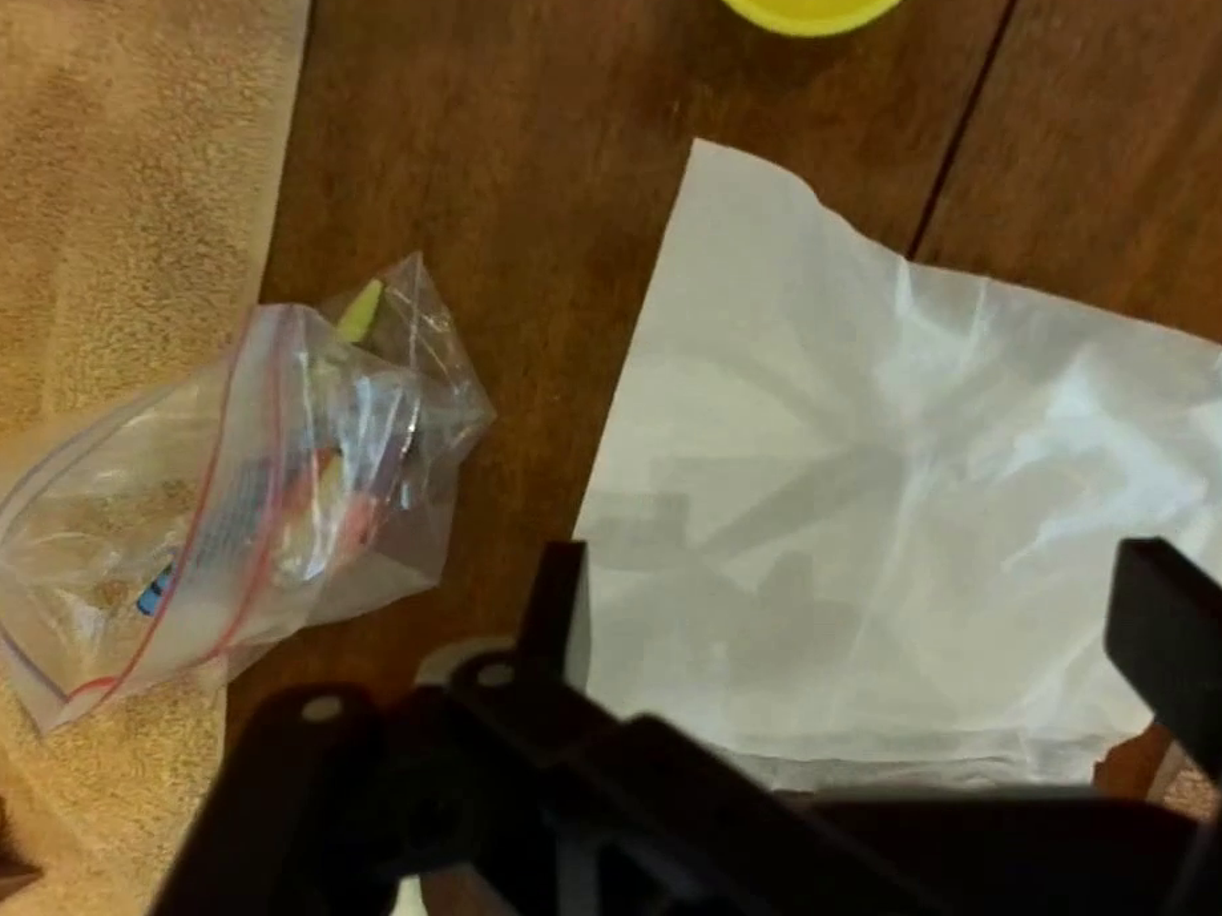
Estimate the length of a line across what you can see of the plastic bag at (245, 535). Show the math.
Physical span ≈ 7.0 cm
Opposite edges: (175, 382), (290, 633)
Span in pixels = √((290 - 175)² + (633 - 382)²) = 276 px
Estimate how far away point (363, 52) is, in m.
0.263
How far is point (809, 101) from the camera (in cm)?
26.4
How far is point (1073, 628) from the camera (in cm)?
29.8
